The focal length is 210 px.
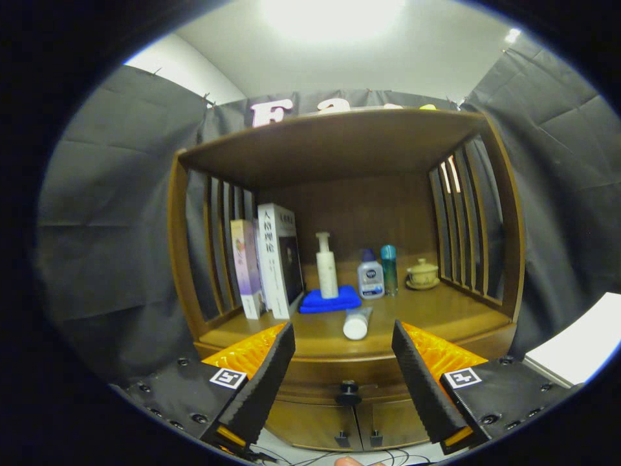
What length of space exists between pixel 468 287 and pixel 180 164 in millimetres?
656

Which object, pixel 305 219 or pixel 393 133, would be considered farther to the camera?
pixel 305 219

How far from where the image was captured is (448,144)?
32.0cm

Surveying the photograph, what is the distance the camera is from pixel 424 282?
445 mm

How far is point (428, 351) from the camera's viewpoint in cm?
8.6

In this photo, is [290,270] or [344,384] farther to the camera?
[290,270]

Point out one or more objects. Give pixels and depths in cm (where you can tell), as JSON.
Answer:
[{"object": "brown wooden cabinet", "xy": [343, 362], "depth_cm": 23.0}, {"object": "white tube", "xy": [357, 322], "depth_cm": 27.5}, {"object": "white pump bottle", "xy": [326, 266], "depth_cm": 48.7}, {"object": "small clear bottle", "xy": [370, 274]}, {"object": "countertop", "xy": [433, 314], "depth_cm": 31.0}, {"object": "dark round knob", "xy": [348, 390], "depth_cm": 22.3}]

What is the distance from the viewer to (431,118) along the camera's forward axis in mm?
237

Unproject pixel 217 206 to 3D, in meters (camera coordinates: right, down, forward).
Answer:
(-0.217, -0.071, 0.456)

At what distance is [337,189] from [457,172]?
33.2 centimetres

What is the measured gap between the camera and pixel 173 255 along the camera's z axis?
0.299 meters

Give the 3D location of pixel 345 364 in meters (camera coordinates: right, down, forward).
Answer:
(0.038, 0.202, 0.229)

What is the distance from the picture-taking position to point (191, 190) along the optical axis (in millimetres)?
907

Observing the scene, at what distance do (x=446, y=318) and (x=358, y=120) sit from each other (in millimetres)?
395

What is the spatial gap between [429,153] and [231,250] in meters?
0.501

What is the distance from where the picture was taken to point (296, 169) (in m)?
0.481

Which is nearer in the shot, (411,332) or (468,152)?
(411,332)

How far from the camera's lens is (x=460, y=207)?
38.3 cm
